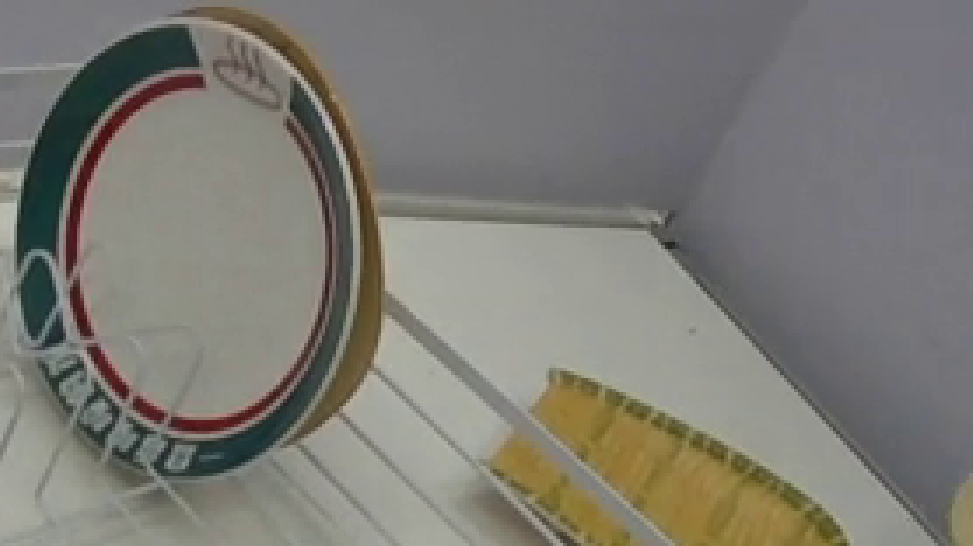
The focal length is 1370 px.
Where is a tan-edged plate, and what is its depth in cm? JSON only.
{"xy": [372, 253], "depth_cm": 55.2}
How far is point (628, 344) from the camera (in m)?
0.94
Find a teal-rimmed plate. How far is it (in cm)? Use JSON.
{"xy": [194, 250], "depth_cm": 60.9}
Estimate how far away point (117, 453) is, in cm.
62.5
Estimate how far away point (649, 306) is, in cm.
99.7
